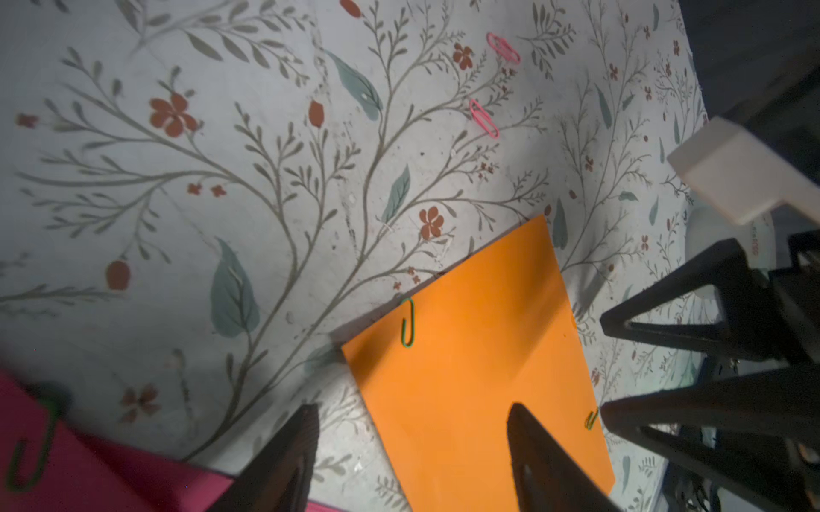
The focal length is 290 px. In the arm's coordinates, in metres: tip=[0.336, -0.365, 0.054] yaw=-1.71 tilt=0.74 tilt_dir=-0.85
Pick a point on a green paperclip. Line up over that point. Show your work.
Green paperclip: pixel (408, 345)
Going straight down, the gripper lands at: (367, 383)
Gap right in the image ≈ 0.022 m
Gap up in the image ≈ 0.012 m
Image right, in the arm's axes = (cos(yaw), sin(yaw)) = (cos(-1.71), sin(-1.71)) = (-0.139, -0.990)
Image up, in the arm's axes = (-sin(yaw), cos(yaw)) = (0.990, -0.139)
Move = gap right · image right + gap up · image up = 0.022 · (-0.139, -0.990) + 0.012 · (0.990, -0.139) = (0.009, -0.023) m
Target = tip + move = (0.336, -0.365) + (0.009, -0.023) = (0.345, -0.388) m
Distance to move = √(0.009² + (-0.023)²) = 0.025 m
Lined up before moving (within 0.02 m)? 0.025 ≥ 0.02, so no
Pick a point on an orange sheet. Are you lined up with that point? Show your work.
Orange sheet: pixel (493, 353)
Going straight down, the gripper lands at: (367, 383)
Gap right in the image ≈ 0.078 m
Gap up in the image ≈ 0.002 m
Image right, in the arm's axes = (cos(yaw), sin(yaw)) = (cos(-1.71), sin(-1.71)) = (-0.139, -0.990)
Image up, in the arm's axes = (-sin(yaw), cos(yaw)) = (0.990, -0.139)
Move = gap right · image right + gap up · image up = 0.078 · (-0.139, -0.990) + 0.002 · (0.990, -0.139) = (-0.009, -0.077) m
Target = tip + move = (0.336, -0.365) + (-0.009, -0.077) = (0.327, -0.442) m
Distance to move = √((-0.009)² + (-0.077)²) = 0.078 m
Lined up (within 0.02 m)? 0.078 ≥ 0.02, so no
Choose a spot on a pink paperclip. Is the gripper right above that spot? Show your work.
Pink paperclip: pixel (479, 114)
Going straight down, the gripper lands at: (367, 383)
Gap right in the image ≈ 0.066 m
Gap up in the image ≈ 0.129 m
Image right, in the arm's axes = (cos(yaw), sin(yaw)) = (cos(-1.71), sin(-1.71)) = (-0.139, -0.990)
Image up, in the arm's axes = (-sin(yaw), cos(yaw)) = (0.990, -0.139)
Move = gap right · image right + gap up · image up = 0.066 · (-0.139, -0.990) + 0.129 · (0.990, -0.139) = (0.119, -0.083) m
Target = tip + move = (0.336, -0.365) + (0.119, -0.083) = (0.455, -0.448) m
Distance to move = √(0.119² + (-0.083)²) = 0.145 m
Lined up (within 0.02 m)? 0.145 ≥ 0.02, so no
